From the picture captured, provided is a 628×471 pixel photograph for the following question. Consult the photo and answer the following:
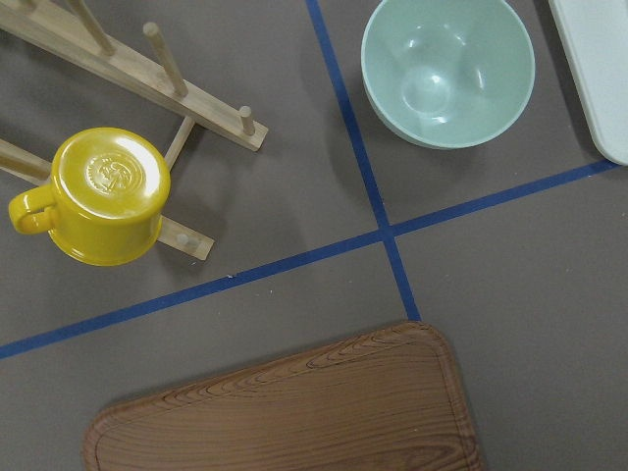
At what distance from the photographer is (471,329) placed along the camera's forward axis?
38.8 centimetres

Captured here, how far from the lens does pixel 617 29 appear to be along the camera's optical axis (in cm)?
41.5

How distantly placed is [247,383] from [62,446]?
0.513ft

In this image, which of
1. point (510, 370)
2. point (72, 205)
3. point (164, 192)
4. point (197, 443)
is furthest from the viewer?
point (510, 370)

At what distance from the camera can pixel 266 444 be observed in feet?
1.178

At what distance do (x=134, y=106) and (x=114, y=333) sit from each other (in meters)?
0.189

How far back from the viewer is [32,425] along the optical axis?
36.1cm

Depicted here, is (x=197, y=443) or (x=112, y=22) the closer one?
(x=197, y=443)

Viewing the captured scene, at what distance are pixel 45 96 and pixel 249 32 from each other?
7.08 inches

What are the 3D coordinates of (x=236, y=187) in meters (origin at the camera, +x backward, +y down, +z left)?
(-0.385, -0.042, 0.065)

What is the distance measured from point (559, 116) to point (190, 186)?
1.086 ft

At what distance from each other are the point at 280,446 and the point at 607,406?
0.927 feet

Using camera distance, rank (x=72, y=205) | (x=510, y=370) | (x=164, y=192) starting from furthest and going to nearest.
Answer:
1. (x=510, y=370)
2. (x=164, y=192)
3. (x=72, y=205)

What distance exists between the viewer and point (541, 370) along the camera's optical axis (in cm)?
39.0

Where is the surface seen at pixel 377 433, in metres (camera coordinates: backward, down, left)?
(-0.364, 0.157, -0.051)

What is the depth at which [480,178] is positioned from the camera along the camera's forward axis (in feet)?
1.309

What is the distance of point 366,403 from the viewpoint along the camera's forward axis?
36.6 centimetres

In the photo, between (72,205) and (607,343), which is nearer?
(72,205)

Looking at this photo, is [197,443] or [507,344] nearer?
[197,443]

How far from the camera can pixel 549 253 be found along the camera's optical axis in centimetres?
39.8

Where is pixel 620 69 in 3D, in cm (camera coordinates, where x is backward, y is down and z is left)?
(-41.2, -15.3, -27.9)

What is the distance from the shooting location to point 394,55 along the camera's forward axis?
378 millimetres

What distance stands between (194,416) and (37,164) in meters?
0.223
